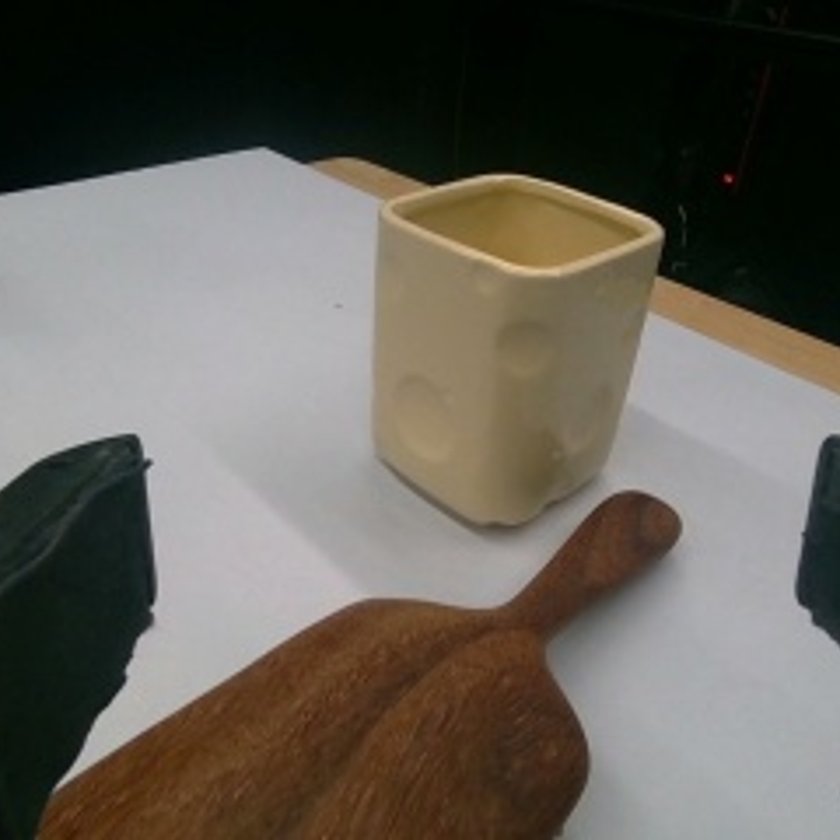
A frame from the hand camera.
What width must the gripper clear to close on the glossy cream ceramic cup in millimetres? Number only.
97
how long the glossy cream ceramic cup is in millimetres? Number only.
136
